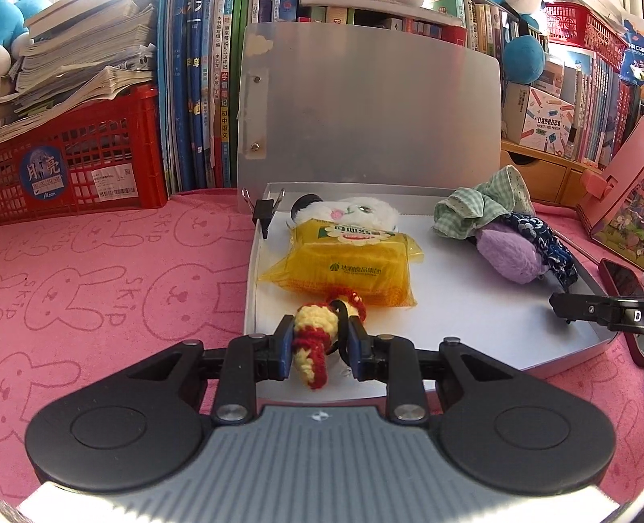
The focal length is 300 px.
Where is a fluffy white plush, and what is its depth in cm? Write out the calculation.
Pixel: (370, 213)
Opposite edges: (302, 208), (398, 215)
Size in pixels = √((398 - 302)² + (215 - 208)²) = 96 px
Actual size ≈ 8.2 cm
Distance = focal length · actual size / size in pixels = 300 · 8.2 / 96 = 25.6 cm
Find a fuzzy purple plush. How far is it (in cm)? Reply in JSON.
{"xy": [515, 258], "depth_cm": 21.0}
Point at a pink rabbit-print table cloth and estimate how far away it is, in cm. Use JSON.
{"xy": [97, 293], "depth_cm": 19.5}
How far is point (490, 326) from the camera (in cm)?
19.6
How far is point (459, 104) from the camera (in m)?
0.308
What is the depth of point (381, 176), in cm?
33.5
